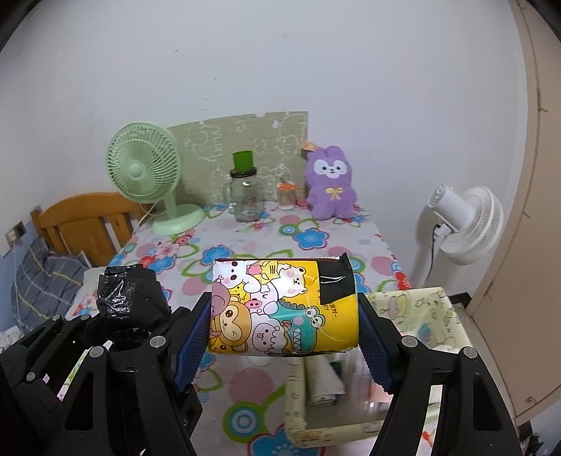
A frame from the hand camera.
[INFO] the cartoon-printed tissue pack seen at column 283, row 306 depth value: 98 millimetres
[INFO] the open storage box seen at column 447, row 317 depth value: 197 millimetres
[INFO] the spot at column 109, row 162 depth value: 435 millimetres
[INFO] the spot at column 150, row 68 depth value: 497 millimetres
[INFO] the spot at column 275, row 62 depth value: 521 millimetres
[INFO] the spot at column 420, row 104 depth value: 553 millimetres
